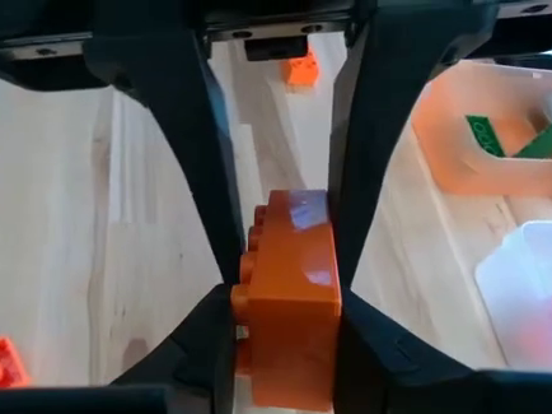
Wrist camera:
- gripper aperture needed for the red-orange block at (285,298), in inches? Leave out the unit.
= 0.9
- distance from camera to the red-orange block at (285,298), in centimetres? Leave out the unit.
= 8.4
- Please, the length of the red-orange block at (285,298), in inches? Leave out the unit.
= 2.4
